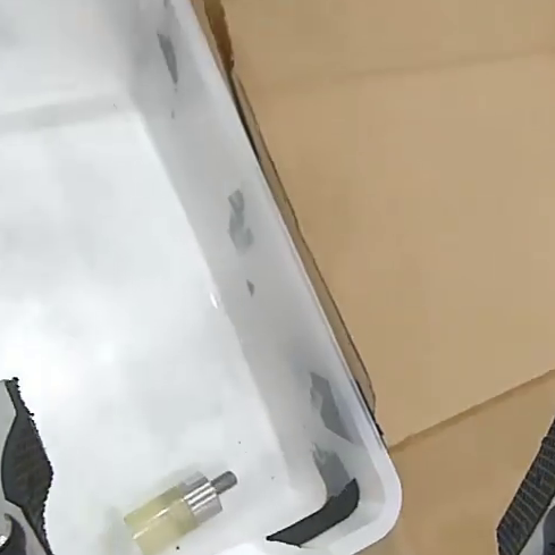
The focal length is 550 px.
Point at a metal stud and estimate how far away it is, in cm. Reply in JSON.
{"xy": [166, 519], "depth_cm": 27.6}
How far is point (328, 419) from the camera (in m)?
0.259
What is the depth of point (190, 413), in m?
0.309
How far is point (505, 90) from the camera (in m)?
0.361
